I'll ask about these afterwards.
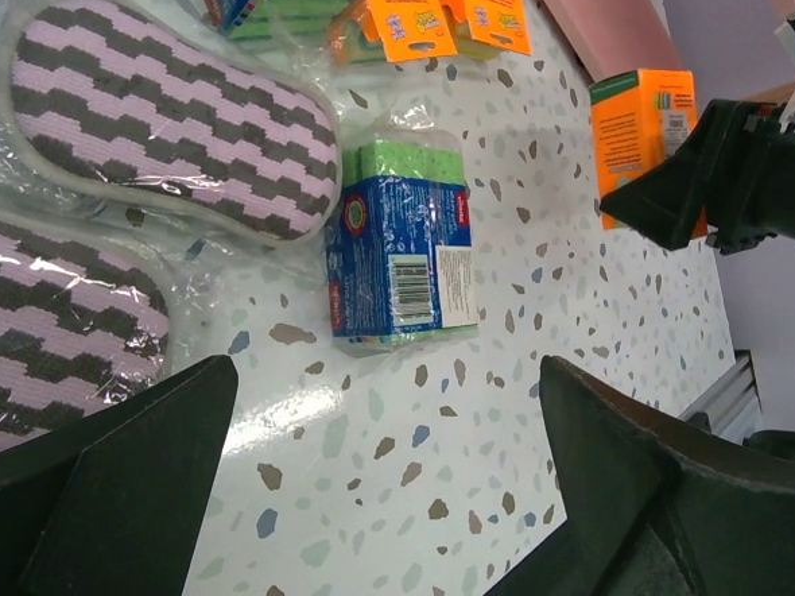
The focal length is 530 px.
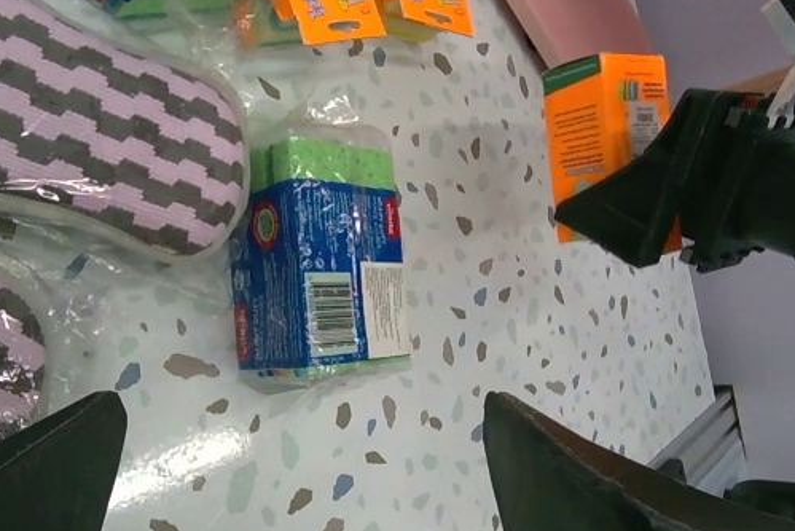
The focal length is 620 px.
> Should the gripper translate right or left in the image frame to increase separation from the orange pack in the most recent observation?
Left.
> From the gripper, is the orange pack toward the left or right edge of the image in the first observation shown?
Right.
